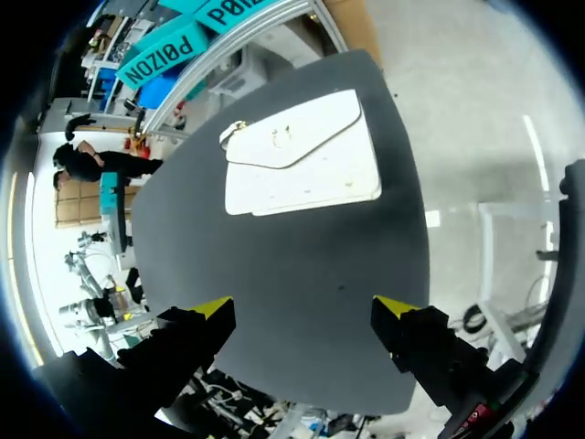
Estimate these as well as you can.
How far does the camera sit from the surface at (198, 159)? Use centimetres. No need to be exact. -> 38 cm.
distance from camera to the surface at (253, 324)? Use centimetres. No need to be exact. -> 35 cm.
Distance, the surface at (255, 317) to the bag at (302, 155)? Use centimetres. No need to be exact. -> 30 cm.
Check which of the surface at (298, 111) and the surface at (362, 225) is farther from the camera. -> The surface at (362, 225).
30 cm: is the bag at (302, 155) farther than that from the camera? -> No.
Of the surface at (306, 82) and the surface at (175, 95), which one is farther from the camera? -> The surface at (175, 95).
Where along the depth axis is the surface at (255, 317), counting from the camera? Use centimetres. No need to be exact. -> 34 cm.
